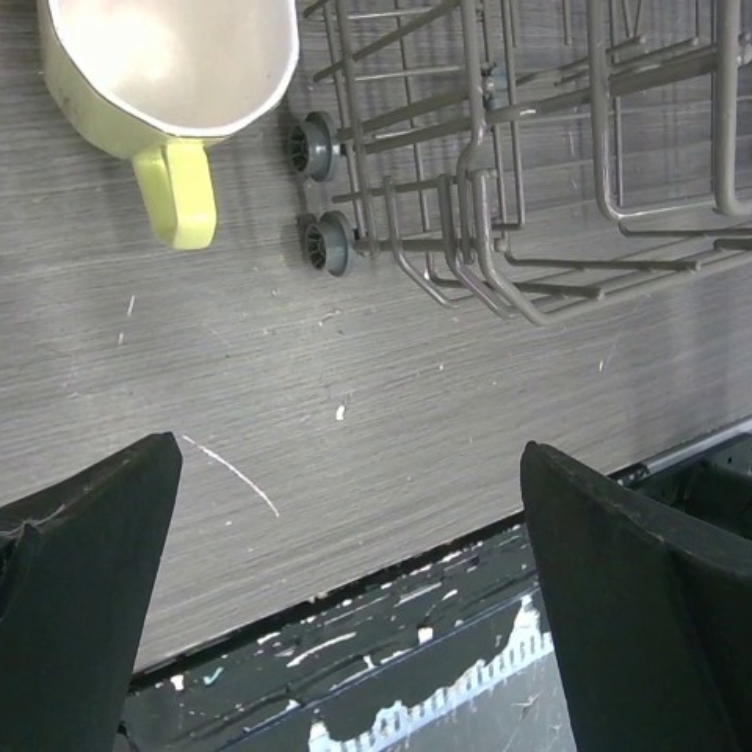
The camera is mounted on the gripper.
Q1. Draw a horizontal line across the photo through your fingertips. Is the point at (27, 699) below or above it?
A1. Below

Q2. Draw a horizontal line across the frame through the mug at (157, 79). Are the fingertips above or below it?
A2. Below

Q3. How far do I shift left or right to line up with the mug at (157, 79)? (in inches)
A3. Left 3.7 inches

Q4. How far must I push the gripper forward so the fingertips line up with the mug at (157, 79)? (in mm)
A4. 213 millimetres

